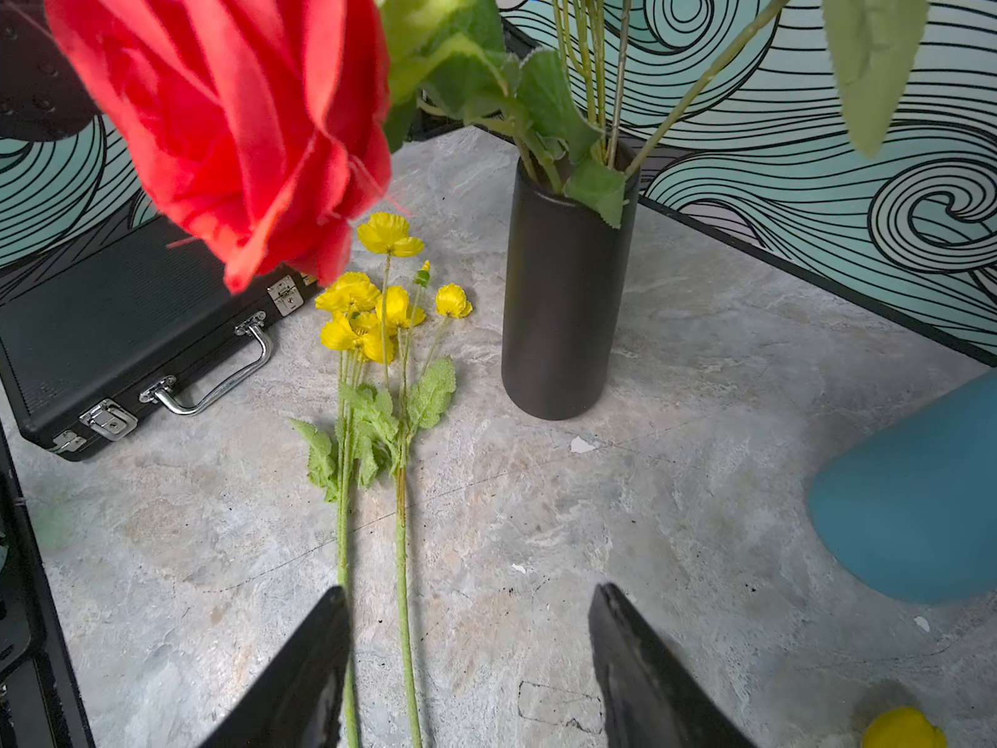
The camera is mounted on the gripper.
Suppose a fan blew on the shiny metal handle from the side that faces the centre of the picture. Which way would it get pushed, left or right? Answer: Left
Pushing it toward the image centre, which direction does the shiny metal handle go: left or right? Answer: Right
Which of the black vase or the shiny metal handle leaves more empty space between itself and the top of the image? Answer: The shiny metal handle
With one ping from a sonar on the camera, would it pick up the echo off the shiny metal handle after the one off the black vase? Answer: Yes
